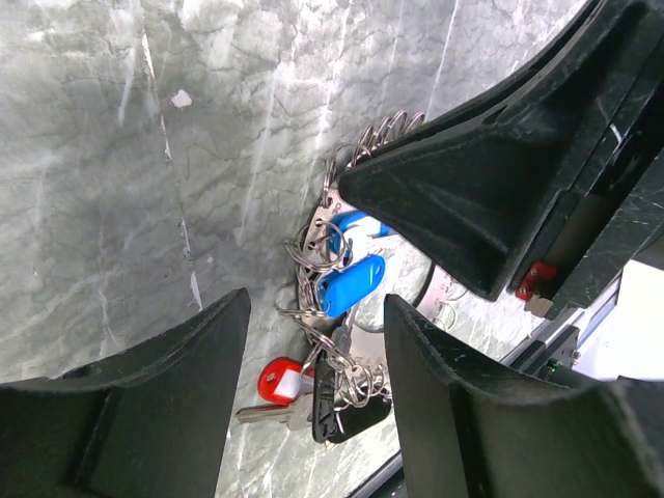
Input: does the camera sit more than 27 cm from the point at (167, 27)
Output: No
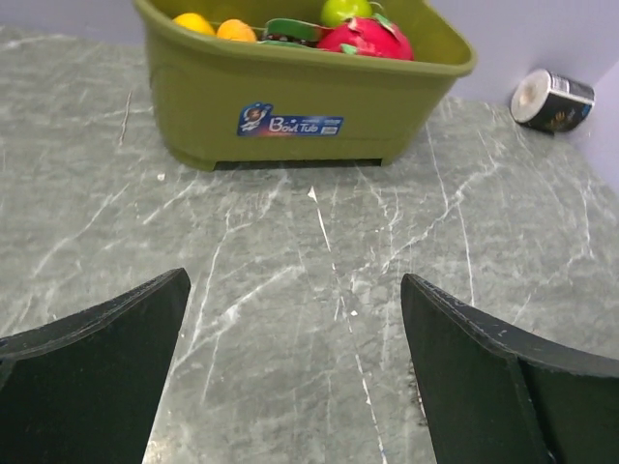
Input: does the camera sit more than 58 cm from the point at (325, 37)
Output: No
